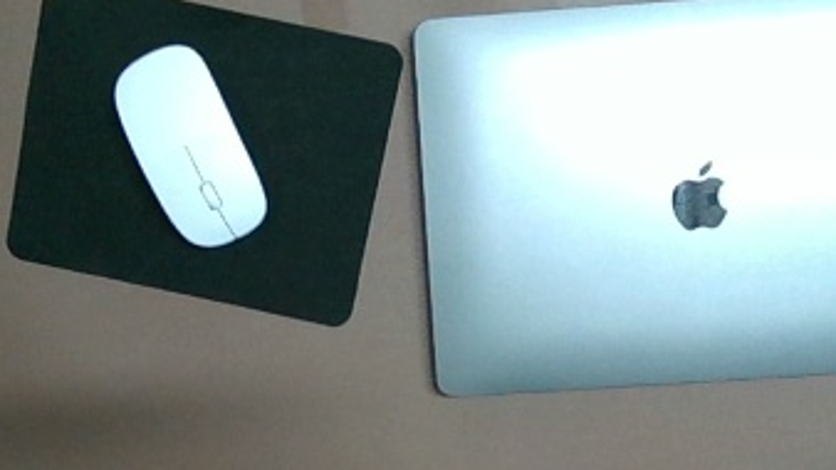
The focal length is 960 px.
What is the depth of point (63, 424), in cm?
57.5
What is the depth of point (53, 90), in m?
0.54
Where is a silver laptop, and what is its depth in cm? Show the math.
Location: (698, 191)
Edges: (692, 4), (717, 376)
Span in the image = sqrt((717 - 692)**2 + (376 - 4)**2) = 373 px
Real span ~ 20.5 cm
Distance from the camera = focal length * real span / span in the image = 960 * 20.5 / 373 = 52.8 cm
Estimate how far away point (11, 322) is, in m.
0.57
